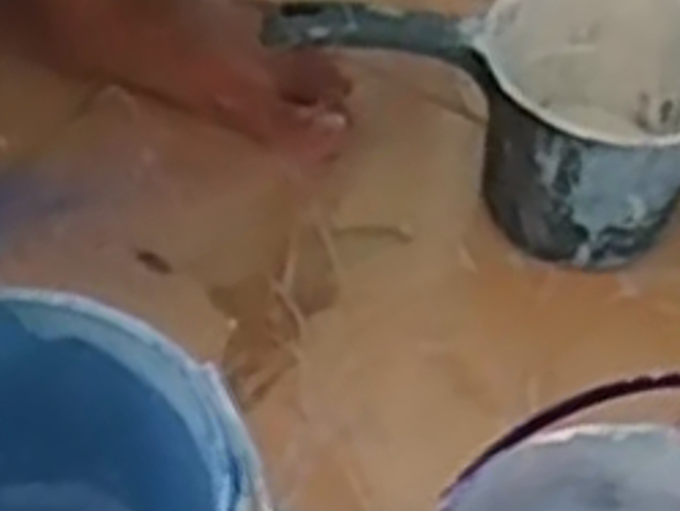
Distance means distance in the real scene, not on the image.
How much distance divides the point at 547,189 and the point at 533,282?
2.37 inches

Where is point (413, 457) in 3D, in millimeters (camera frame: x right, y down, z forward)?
(38, 104, 851)

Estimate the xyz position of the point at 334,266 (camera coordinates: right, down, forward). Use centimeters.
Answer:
(-0.3, 0.6, 93.5)

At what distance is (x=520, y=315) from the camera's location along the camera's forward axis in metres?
0.924

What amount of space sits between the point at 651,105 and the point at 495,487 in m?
0.408

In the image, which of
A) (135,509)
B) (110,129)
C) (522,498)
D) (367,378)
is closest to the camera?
(522,498)

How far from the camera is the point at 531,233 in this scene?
0.940 metres

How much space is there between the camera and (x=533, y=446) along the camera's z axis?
0.633 meters

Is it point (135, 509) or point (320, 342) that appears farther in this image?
point (320, 342)

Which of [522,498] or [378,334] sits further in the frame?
[378,334]

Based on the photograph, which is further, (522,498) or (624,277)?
(624,277)

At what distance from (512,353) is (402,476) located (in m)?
0.112

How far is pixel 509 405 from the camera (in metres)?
0.894

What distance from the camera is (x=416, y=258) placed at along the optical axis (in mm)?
943

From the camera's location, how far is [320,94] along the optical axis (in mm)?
1020

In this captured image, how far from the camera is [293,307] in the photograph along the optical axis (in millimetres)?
914

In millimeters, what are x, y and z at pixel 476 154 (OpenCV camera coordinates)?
(80, -59, 977)

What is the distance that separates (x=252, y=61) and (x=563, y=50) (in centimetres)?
18.5

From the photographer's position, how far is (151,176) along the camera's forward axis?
38.38 inches

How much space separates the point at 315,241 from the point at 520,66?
15.5 cm

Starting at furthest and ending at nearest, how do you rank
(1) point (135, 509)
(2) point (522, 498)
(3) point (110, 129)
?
(3) point (110, 129) > (1) point (135, 509) > (2) point (522, 498)

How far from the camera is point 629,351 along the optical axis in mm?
918

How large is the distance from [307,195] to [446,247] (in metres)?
0.088
